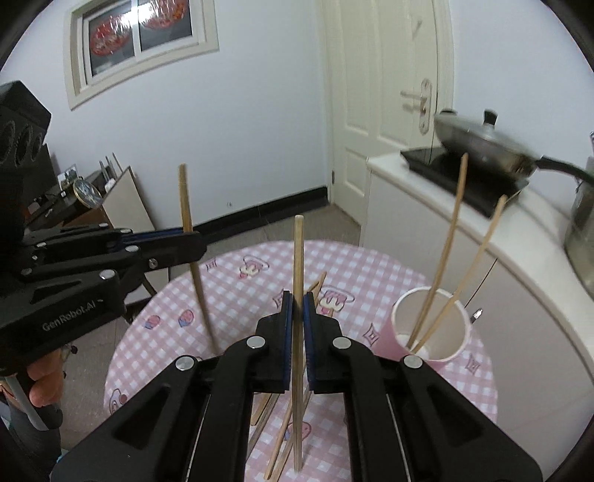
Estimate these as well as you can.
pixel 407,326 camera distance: 23.1 cm
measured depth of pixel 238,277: 37.5 cm
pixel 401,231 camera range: 51.8 cm
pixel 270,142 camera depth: 145.8 cm
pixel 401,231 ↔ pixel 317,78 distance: 132.4 cm
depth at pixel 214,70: 103.1 cm
